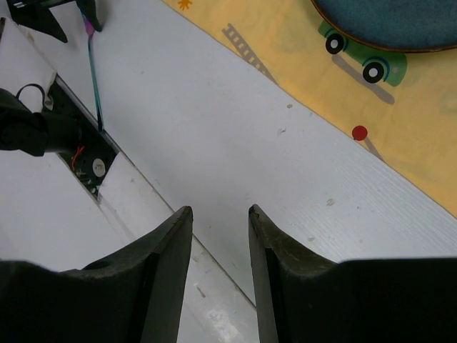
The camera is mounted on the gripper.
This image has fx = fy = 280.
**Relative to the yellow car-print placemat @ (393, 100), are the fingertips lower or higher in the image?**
Lower

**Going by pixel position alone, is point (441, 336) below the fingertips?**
Yes

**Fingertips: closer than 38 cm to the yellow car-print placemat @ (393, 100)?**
Yes

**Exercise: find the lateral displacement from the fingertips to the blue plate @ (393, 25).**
Right by 13.9 cm

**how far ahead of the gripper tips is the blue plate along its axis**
15.7 cm

